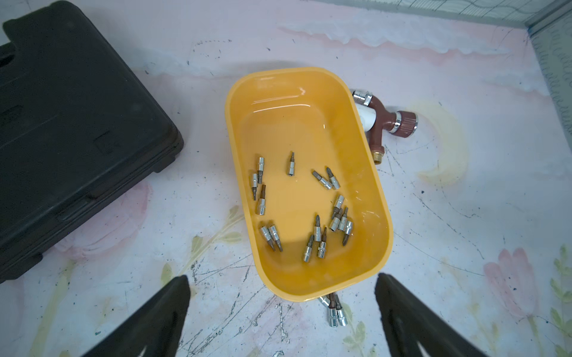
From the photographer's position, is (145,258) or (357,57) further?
(357,57)

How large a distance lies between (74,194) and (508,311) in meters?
0.591

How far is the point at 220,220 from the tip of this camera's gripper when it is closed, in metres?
0.185

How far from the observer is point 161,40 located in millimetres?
296

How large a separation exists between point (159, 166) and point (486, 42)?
0.683m

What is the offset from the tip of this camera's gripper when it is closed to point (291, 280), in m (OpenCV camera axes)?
(0.011, 0.069, 0.146)

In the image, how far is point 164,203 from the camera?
0.253 metres

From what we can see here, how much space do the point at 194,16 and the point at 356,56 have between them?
0.910ft

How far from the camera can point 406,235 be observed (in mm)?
309

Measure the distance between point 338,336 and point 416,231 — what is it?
0.184 m

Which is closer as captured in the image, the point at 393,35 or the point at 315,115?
the point at 315,115

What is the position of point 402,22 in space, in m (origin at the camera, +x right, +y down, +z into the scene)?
(0.241, -0.284, 0.402)

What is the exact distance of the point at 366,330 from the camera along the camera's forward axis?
0.268 m

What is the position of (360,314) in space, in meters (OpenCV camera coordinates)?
(0.106, 0.178, 0.271)

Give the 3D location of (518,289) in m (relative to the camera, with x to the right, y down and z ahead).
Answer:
(0.385, 0.177, 0.327)

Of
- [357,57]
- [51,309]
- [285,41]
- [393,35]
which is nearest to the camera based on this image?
[51,309]

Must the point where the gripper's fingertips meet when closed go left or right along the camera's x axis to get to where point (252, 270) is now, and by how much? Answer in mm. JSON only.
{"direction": "left", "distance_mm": 38}

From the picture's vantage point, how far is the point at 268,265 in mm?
250

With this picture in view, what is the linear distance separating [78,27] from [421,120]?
1.613 ft

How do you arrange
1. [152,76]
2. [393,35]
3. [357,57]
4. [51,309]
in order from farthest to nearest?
[393,35] > [357,57] > [152,76] > [51,309]

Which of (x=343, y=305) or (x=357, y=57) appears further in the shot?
(x=357, y=57)

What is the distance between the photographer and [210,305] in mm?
240

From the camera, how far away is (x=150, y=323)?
6.9cm

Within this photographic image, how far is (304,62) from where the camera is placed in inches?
13.28

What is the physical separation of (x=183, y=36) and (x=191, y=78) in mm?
69

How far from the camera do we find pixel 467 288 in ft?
1.016

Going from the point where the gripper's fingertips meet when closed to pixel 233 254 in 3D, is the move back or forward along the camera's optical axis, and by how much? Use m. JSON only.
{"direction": "forward", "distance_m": 0.161}
